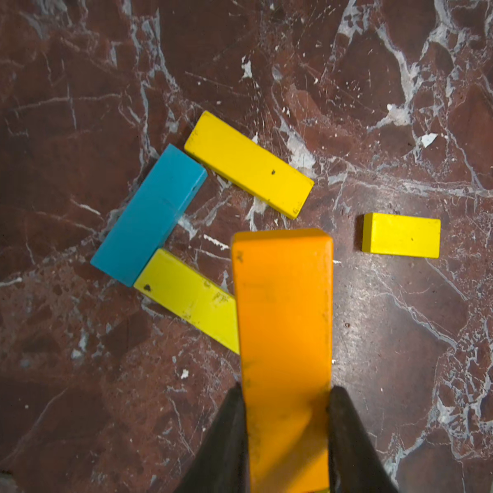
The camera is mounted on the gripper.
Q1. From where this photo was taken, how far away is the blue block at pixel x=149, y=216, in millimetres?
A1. Close to 184 mm.

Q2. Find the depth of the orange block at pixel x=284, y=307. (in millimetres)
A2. Estimated at 78 mm.

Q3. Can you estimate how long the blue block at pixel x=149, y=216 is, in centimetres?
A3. 9.0 cm.

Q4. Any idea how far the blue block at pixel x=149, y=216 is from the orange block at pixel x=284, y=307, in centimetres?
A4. About 14.5 cm.

